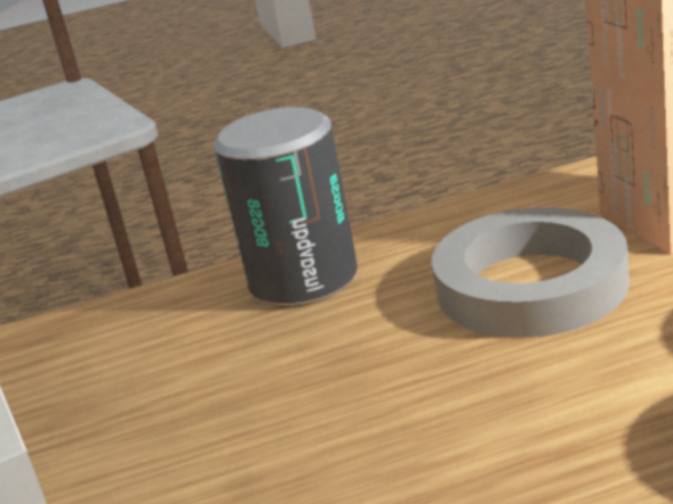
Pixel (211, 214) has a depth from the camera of 245 centimetres.
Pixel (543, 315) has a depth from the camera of 58 centimetres.
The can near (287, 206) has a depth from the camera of 62 centimetres.
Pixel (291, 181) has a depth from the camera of 62 centimetres.
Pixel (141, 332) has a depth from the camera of 67 centimetres.
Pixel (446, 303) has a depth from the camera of 61 centimetres.
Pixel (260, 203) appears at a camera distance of 63 centimetres.
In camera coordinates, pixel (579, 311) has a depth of 58 centimetres.
